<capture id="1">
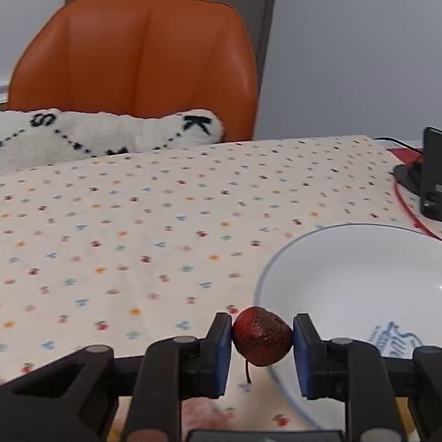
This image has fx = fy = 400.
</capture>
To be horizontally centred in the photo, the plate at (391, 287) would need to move left.
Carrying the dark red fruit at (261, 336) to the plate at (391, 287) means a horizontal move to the right in the frame.
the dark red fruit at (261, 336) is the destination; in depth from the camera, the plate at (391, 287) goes closer
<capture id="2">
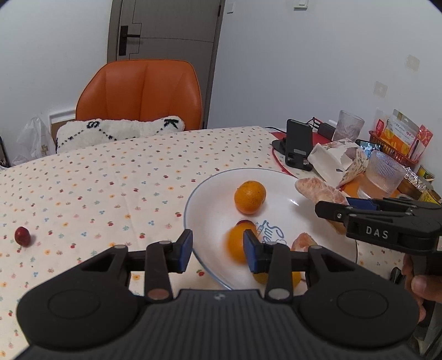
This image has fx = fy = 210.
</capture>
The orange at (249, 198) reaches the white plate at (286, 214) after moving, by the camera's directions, 2.2 in right, 1.0 in down and 1.0 in forward.
